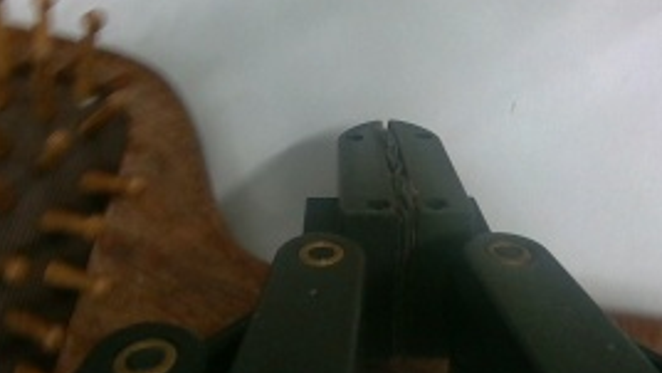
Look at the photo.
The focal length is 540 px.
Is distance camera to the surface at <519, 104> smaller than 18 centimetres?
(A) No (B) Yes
B
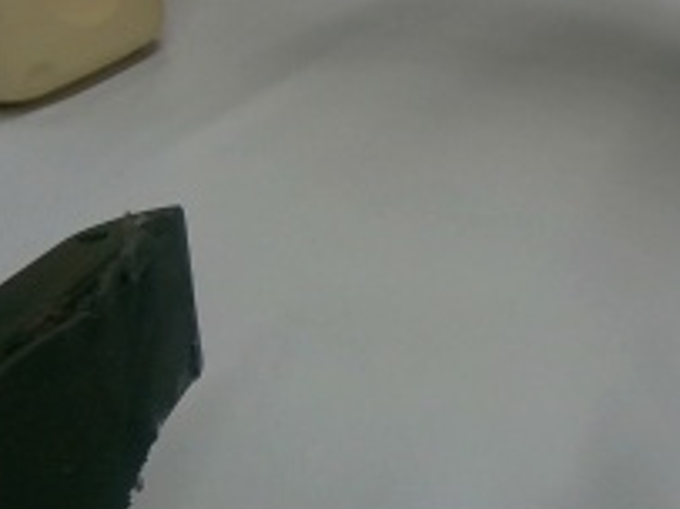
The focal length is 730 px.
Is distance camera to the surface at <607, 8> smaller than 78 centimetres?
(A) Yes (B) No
A
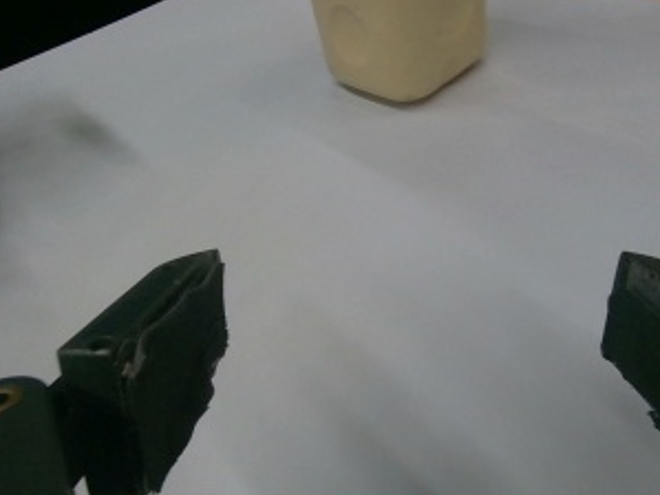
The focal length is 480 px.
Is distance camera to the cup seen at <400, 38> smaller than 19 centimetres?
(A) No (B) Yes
A
